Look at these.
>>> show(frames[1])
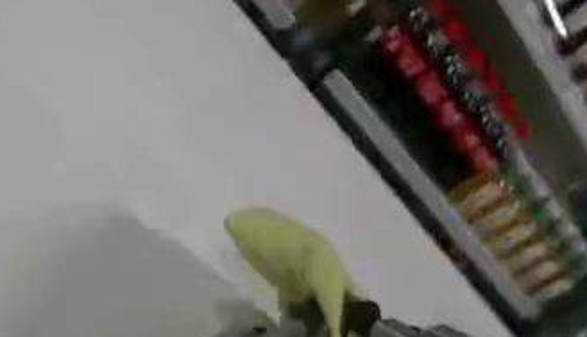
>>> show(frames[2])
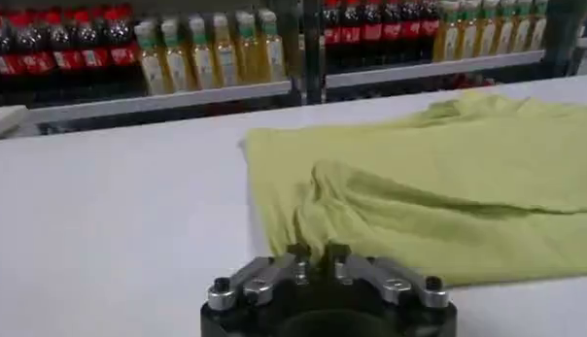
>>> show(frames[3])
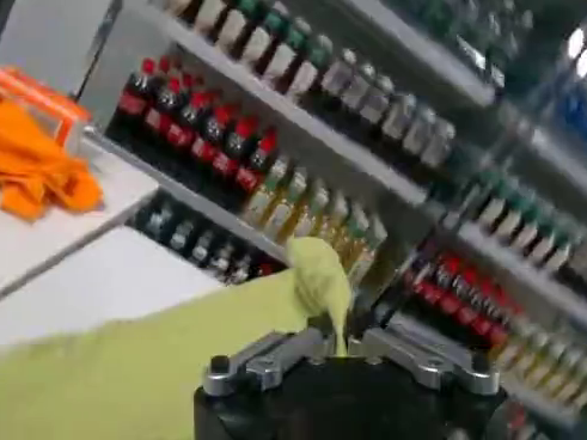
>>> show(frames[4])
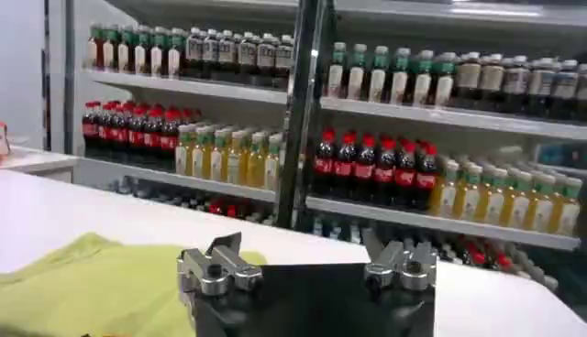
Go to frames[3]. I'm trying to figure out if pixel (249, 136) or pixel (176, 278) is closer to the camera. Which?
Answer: Closer: pixel (176, 278)
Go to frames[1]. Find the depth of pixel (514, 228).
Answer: Its depth is about 1379 millimeters.
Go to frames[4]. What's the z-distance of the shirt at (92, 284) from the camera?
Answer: About 277 millimeters from the camera.
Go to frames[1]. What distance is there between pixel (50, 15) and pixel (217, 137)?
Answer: ~122 millimeters
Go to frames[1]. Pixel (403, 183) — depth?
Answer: Its depth is about 1502 millimeters.
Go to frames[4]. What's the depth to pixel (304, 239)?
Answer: Maybe 566 millimeters.
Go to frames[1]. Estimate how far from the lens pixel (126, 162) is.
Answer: Roughly 273 millimeters from the viewpoint.
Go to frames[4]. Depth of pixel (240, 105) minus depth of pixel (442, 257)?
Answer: About 324 millimeters.
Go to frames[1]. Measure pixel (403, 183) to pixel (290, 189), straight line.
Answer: That's roughly 1110 millimeters.
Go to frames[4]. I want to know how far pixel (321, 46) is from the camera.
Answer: Close to 977 millimeters.
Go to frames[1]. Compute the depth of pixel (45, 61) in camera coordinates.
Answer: 263 millimeters or so.
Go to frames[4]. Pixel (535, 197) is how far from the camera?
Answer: Depth: 983 millimeters.
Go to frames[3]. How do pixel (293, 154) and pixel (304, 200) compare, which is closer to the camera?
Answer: pixel (304, 200)
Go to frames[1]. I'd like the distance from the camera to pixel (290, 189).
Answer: Maybe 428 millimeters.
